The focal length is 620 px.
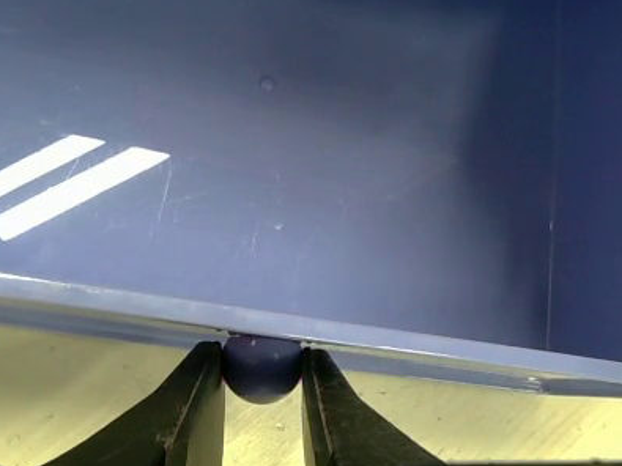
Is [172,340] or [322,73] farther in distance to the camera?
[322,73]

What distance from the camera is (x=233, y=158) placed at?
0.189 m

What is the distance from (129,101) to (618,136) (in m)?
0.152

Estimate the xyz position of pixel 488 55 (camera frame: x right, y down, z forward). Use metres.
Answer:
(0.063, -0.063, 0.228)

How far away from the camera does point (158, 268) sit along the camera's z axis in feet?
0.570

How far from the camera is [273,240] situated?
0.188 meters

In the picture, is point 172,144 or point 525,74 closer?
point 172,144

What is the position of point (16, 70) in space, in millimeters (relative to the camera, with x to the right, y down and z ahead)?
(-82, -45, 172)

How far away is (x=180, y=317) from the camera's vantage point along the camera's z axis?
9.8 cm

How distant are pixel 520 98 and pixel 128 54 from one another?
13.6cm

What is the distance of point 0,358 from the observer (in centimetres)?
15.4

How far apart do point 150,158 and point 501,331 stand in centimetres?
12.6

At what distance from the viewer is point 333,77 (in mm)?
207

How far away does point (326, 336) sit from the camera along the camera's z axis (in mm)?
108

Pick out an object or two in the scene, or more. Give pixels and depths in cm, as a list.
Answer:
- blue drawer (225, 95): 19.3 cm

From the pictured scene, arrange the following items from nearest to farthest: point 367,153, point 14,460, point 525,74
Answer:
point 14,460 → point 367,153 → point 525,74

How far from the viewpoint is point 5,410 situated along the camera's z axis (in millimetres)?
152

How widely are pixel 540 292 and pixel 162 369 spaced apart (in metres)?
0.131
